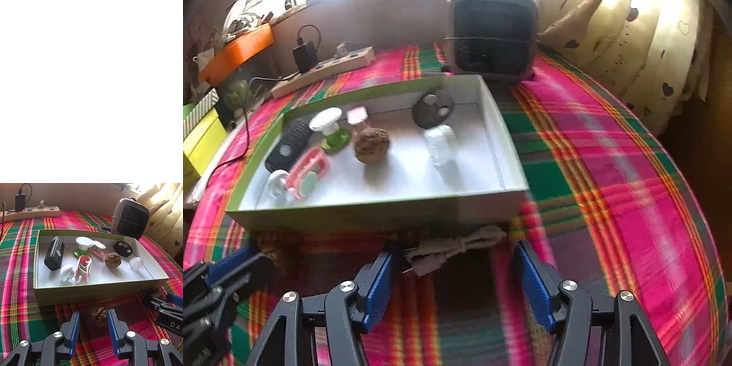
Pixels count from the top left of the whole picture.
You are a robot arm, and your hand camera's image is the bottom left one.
For this image, determine the depth of the walnut @ <112, 260>.
A: 1.769 meters
B: 0.412 meters
C: 0.199 meters
D: 0.854 meters
Answer:
C: 0.199 meters
width of the walnut @ <112, 260>?
A: 0.020 meters
B: 0.031 meters
Answer:
B: 0.031 meters
Does the green-sided cardboard box @ <98, 292> or the small grey heater @ <130, 217> sit farther from the camera?
A: the green-sided cardboard box
B: the small grey heater
Answer:
B: the small grey heater
What is the true 3D distance from the walnut @ <112, 260> to the green-sided cardboard box @ <98, 292>?
A: 0.082 meters
B: 0.041 meters
Answer:
A: 0.082 meters
